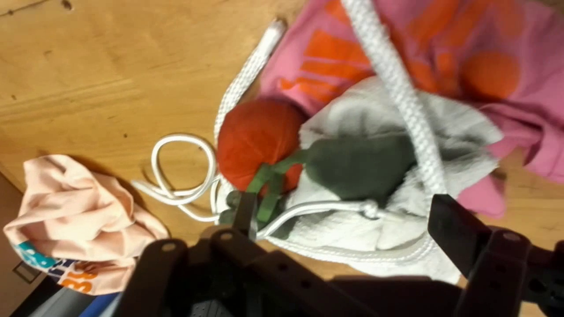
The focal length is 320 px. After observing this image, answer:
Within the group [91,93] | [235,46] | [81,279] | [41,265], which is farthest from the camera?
[81,279]

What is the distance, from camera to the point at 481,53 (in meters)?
0.191

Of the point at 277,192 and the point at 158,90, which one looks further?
the point at 158,90

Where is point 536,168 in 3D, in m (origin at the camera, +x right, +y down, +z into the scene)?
(0.168, 0.005, 0.215)

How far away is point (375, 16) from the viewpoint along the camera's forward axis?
6.69 inches

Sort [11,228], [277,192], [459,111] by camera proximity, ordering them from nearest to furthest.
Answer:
[459,111]
[277,192]
[11,228]

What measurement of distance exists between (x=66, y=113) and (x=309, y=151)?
1.001ft

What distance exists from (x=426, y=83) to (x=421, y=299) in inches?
5.62

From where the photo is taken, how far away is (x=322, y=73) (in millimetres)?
214

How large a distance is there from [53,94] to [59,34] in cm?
8.3

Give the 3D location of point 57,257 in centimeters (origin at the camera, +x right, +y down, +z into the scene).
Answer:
(-30.0, 12.9, 43.0)

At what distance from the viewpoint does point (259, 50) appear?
0.242 m

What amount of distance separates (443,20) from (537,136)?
4.01 inches

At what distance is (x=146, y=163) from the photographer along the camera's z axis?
0.380m

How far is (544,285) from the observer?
0.112 m

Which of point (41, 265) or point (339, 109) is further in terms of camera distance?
point (41, 265)

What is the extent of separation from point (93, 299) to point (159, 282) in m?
1.394

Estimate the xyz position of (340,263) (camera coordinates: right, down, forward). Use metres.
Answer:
(0.069, 0.126, 0.393)

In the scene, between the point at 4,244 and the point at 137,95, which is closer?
the point at 137,95

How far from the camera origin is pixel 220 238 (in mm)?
113

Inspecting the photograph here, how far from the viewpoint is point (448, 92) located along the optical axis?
213 millimetres

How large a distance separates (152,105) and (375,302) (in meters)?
0.295

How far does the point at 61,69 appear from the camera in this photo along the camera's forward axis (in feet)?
1.069
